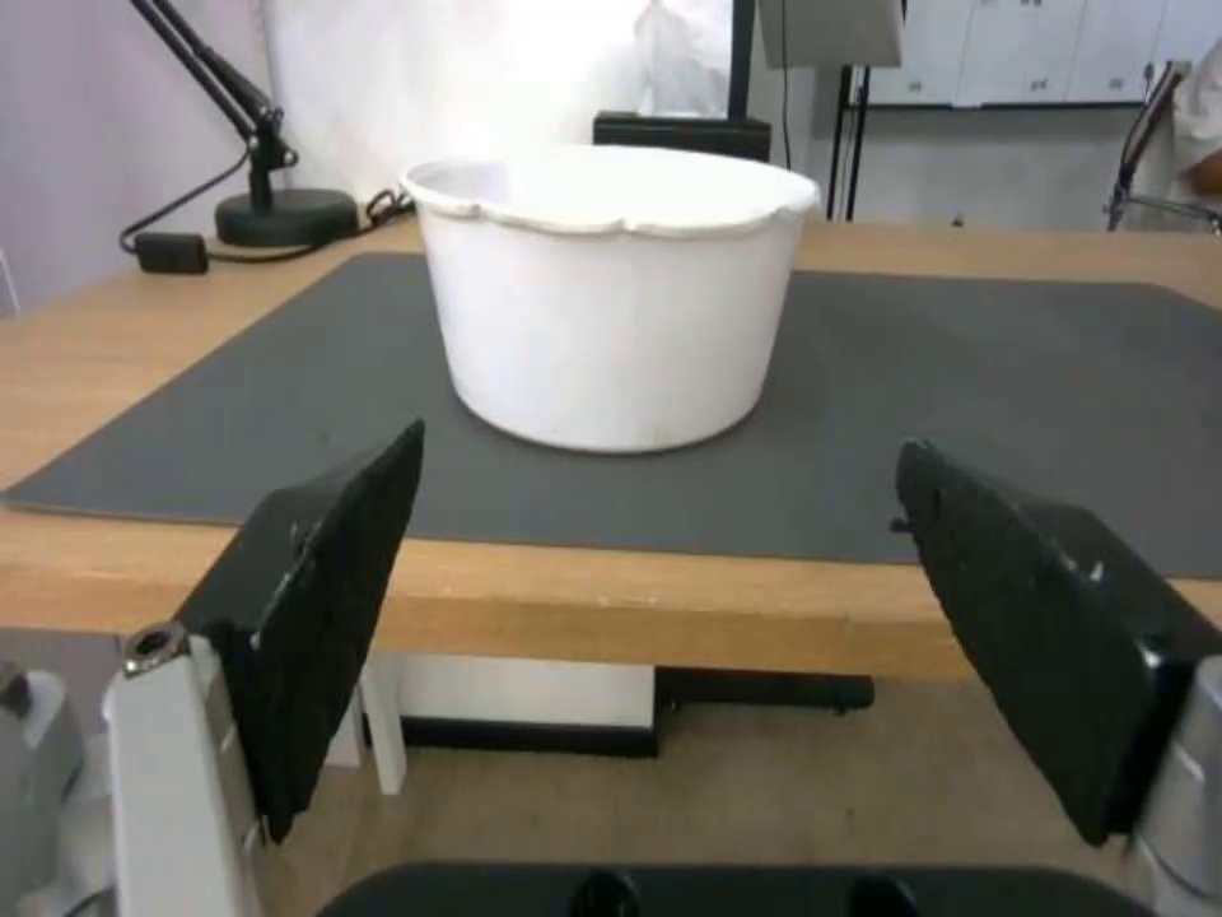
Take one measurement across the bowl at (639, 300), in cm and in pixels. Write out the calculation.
Actual size ≈ 18.8 cm
Edge pixels: (433, 290), (783, 308)
Apparent size = √((783 − 433)² + (308 − 290)²) = 350 px
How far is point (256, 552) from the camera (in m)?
0.09
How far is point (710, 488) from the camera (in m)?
0.31
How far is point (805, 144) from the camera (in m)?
2.80
